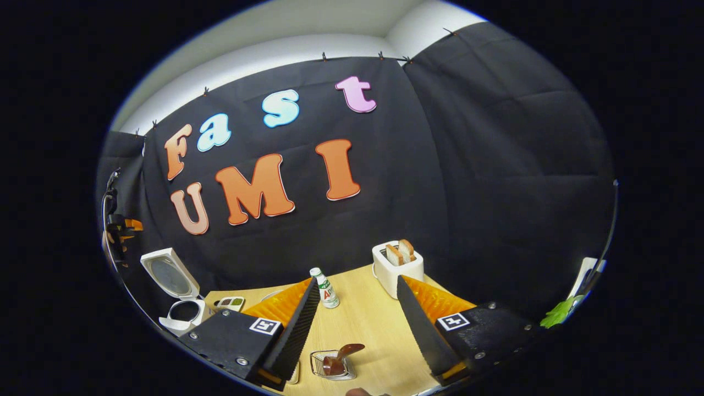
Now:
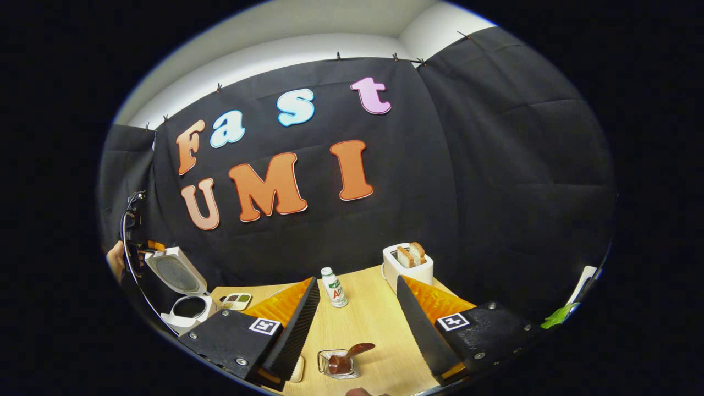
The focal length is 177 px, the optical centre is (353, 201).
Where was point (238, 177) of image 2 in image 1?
[225, 181]
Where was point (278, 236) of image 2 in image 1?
[267, 238]
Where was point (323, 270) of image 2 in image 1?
[312, 271]
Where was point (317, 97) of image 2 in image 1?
[302, 98]
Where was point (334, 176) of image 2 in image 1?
[320, 176]
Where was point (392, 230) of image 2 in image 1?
[381, 229]
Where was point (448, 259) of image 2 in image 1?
[440, 256]
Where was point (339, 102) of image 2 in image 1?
[323, 102]
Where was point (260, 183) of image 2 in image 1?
[247, 185]
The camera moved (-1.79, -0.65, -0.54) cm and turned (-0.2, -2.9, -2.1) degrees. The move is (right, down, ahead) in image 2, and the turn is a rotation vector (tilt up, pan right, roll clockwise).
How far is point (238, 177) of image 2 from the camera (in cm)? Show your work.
In image 1: (225, 181)
Lens distortion: too large to triangulate
Depth by eye: about 74.1 cm
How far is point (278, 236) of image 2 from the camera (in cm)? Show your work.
In image 1: (267, 238)
Lens distortion: too large to triangulate
Depth by eye: about 82.5 cm
